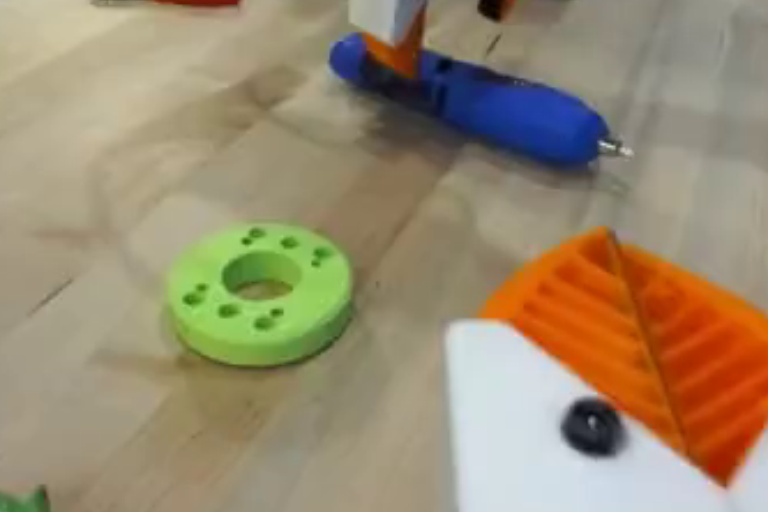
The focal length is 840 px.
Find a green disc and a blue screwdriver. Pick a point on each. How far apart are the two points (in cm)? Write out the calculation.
Green disc: pixel (257, 298), depth ~ 42.0 cm
Blue screwdriver: pixel (501, 109), depth ~ 53.0 cm
Gap in the image plane ~ 17.4 cm
Depth gap = 53.0 - 42.0 = 11.0 cm
Total distance = sqrt(gap in the image plane**2 + depth gap**2) = sqrt(17.4**2 + 11.0**2) = 20.6 cm
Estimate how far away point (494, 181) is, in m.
0.524
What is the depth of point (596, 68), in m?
0.664
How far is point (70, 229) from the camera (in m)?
0.465
